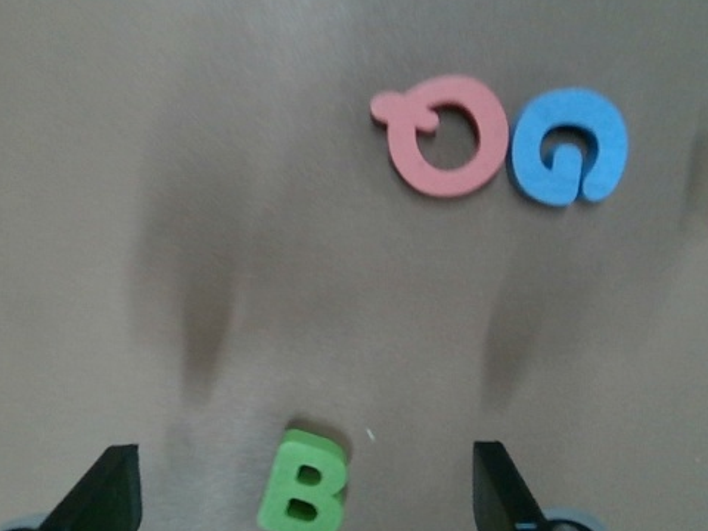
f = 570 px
> Can you estimate how far pixel 319,400 is from pixel 401,87? I need it in cm. Just the number.
9.7
> How much distance separates the camera from pixel 70,496? I need it in cm. Just the number.
12.2
> How far is pixel 459,171 to pixel 6,170? I need it in cm. Just the number.
13.4
> If you measured straight from pixel 496,179 to pixel 382,272 with a ruler, what would you get? I need it in cm. Just the number.
4.3
> I'm checking: pixel 6,170 further than 40 cm from the camera?
No
> Please tell me the depth of pixel 382,272 as seen from the camera. I need it in cm. Just the number.
17.0
> How far does the camera sit from pixel 319,400? I need it in cm. Just the number.
17.9
> Where along the depth axis is pixel 401,87, counting from the camera? I need it in cm. Just the number.
16.1
